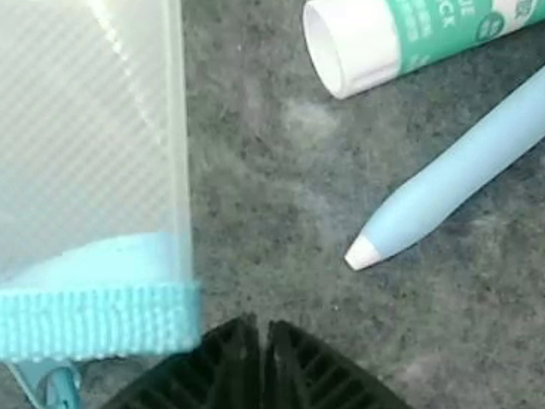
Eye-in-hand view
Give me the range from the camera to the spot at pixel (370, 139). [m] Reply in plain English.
The camera is 0.144 m from the spot at pixel (370, 139).
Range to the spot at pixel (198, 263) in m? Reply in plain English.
Around 0.140 m.
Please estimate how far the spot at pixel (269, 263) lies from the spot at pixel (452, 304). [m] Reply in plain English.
It's about 0.041 m.
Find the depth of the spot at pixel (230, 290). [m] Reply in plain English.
0.139 m, roughly.
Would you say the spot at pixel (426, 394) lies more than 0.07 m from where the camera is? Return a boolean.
true
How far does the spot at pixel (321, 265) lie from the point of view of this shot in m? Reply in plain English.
0.140 m, roughly.
